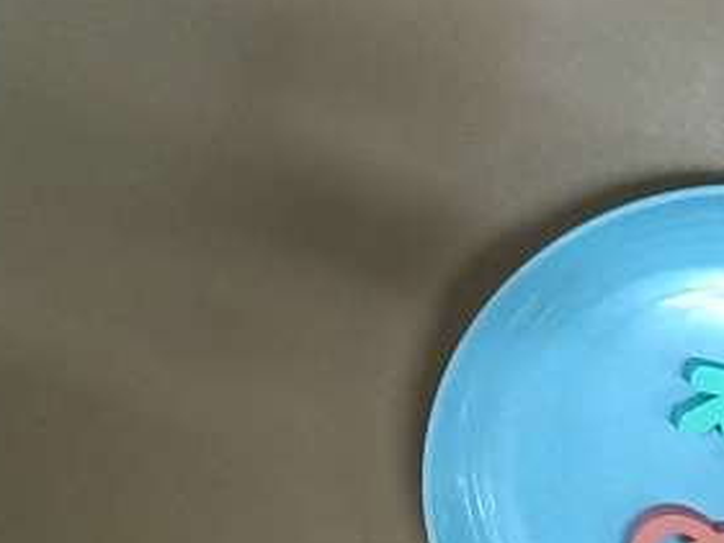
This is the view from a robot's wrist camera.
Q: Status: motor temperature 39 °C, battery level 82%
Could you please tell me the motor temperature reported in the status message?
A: The reported motor temperature is 39 °C.
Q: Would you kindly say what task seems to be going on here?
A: Possibly picking or placing small colourful pieces
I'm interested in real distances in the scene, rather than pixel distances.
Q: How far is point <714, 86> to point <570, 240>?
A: 7.2 cm
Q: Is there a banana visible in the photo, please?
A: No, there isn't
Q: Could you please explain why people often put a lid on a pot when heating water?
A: A lid traps heat and steam, so the water heats up faster and uses less energy.
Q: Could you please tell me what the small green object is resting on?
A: The blue plate
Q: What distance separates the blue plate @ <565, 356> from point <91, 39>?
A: 18.7 cm
